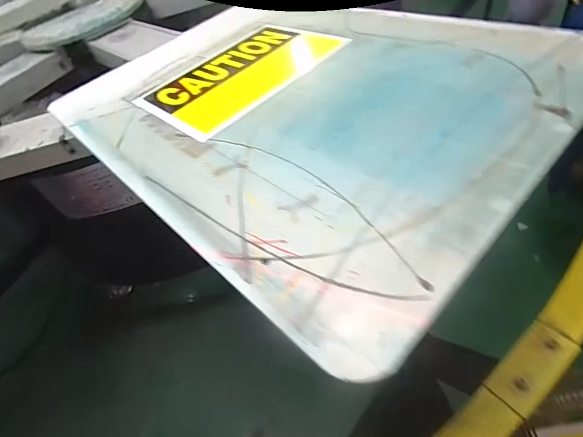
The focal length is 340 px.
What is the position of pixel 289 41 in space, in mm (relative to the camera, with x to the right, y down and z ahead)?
(-4, -353, 683)

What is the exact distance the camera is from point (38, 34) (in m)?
1.073

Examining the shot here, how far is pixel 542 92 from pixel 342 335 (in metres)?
0.399

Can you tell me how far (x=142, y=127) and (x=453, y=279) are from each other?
530 mm

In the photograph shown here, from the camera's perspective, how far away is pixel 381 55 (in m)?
0.555

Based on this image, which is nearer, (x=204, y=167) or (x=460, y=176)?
(x=460, y=176)

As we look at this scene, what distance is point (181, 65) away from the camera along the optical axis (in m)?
0.729

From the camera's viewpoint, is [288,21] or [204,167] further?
[288,21]

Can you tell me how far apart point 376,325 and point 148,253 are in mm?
1384

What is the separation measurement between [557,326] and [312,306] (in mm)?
286

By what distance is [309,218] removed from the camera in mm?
373

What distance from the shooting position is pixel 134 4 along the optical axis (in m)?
1.120

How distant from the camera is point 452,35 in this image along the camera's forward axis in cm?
55.2

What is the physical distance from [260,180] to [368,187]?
0.132 m

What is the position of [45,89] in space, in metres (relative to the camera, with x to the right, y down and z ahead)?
(-0.752, -0.395, 1.046)

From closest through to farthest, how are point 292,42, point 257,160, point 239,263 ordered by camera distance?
point 239,263 → point 257,160 → point 292,42

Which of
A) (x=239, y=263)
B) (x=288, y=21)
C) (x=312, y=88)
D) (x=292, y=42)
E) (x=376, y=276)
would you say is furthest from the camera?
(x=288, y=21)

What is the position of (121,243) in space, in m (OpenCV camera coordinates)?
(-0.704, 0.103, 1.421)

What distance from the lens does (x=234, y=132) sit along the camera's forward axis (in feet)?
1.683

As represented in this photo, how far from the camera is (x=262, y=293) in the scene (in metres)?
0.319

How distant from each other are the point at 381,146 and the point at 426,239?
14.8 centimetres

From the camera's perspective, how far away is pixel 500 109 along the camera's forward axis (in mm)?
418

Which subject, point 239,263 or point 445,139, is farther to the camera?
point 445,139
